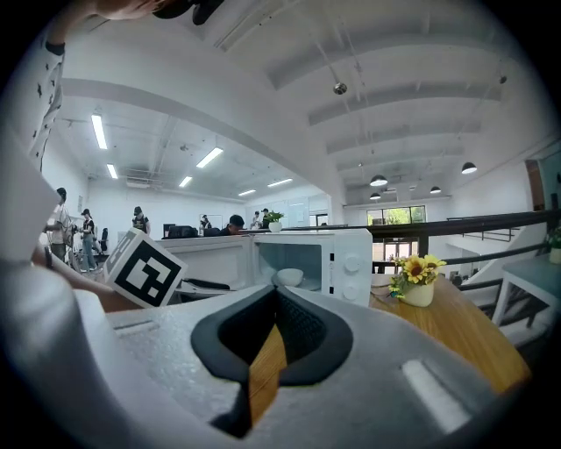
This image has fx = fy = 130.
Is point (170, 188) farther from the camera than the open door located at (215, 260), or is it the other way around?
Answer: point (170, 188)
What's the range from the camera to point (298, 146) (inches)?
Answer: 99.5
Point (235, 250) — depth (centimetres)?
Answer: 48.3
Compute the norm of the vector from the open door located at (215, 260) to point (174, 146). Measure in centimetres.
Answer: 467.6
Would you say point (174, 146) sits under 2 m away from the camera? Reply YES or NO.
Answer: NO
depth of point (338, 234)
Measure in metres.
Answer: 0.335
